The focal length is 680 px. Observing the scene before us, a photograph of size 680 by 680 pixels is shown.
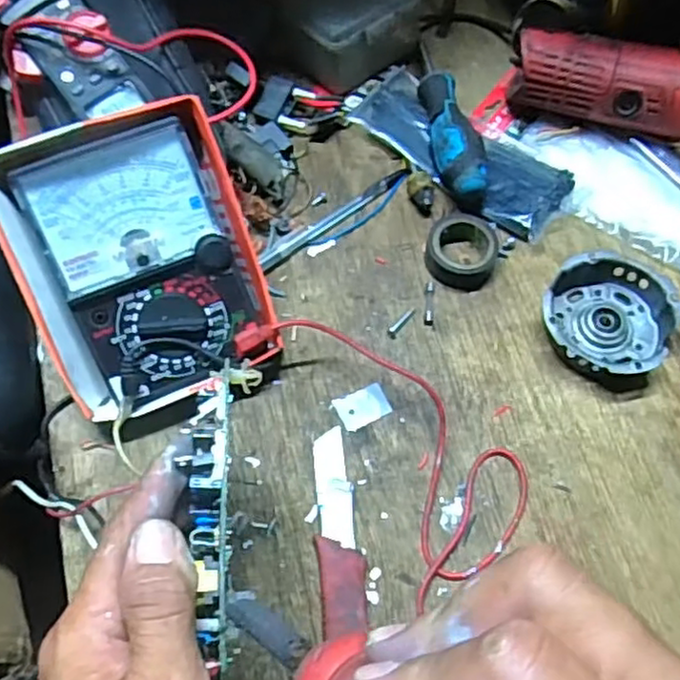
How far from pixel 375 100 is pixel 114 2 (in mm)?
196

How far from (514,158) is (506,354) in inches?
6.23

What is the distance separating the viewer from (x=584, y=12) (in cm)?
50.8

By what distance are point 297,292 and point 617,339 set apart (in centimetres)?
21.7

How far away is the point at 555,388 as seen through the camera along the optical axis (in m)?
0.444

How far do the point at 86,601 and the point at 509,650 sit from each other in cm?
16.8

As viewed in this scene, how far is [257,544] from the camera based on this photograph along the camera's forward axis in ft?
1.324

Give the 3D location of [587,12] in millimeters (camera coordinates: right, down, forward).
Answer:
(184, -243, 507)

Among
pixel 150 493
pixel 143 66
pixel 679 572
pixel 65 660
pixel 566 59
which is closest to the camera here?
pixel 65 660

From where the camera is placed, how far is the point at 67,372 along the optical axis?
0.397 meters

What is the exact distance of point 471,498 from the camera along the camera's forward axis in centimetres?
41.4

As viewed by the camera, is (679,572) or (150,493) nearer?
(150,493)

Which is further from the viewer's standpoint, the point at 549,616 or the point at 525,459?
the point at 525,459

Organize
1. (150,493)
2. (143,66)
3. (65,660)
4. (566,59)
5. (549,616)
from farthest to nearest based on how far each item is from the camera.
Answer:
1. (566,59)
2. (143,66)
3. (150,493)
4. (65,660)
5. (549,616)

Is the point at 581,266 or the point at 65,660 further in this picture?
the point at 581,266

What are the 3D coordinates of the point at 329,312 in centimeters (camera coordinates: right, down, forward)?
(-0.7, -1.9, 46.8)

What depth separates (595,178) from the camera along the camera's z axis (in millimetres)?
499

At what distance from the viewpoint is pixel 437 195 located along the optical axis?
0.508 meters

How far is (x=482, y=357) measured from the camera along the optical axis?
0.455 meters

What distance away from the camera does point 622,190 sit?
19.44 inches

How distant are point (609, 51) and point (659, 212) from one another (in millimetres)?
120

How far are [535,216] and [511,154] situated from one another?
59 millimetres

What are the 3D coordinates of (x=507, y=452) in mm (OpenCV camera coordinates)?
(104, 69, 420)
